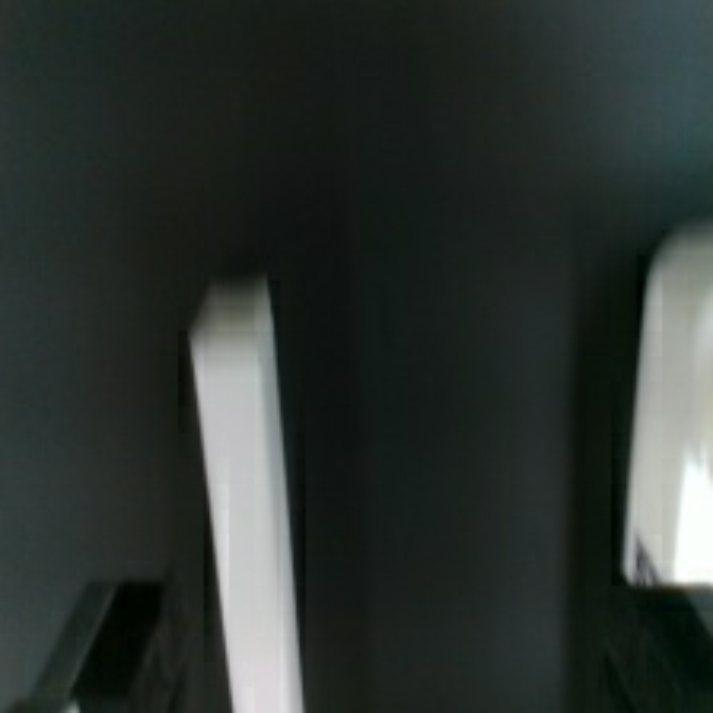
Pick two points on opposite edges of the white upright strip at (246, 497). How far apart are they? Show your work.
Physical size ≈ 3.0 cm
Endpoints: (209, 500), (289, 494)
Apparent size = √((289 − 209)² + (500 − 494)²) = 80 px
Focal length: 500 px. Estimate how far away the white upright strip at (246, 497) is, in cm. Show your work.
Depth = focal length × physical size / apparent size = 500 × 3.0 / 80 = 18.8 cm
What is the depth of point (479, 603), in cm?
21.3
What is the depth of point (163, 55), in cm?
17.3
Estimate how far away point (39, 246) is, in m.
0.18
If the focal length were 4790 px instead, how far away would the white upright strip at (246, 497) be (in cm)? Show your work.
Depth = focal length × physical size / apparent size = 4790 × 3.0 / 80 = 179.6 cm
